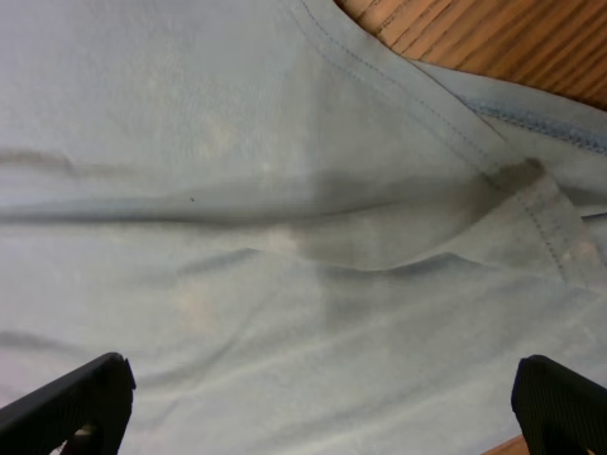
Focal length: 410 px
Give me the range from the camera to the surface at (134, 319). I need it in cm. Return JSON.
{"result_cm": 25.3}
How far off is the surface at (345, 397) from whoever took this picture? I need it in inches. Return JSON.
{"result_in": 9.1}
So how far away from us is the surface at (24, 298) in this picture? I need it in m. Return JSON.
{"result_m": 0.276}
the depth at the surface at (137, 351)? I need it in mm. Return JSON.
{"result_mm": 264}
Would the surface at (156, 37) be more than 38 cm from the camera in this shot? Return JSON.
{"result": false}
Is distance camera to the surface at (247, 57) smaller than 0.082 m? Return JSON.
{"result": false}
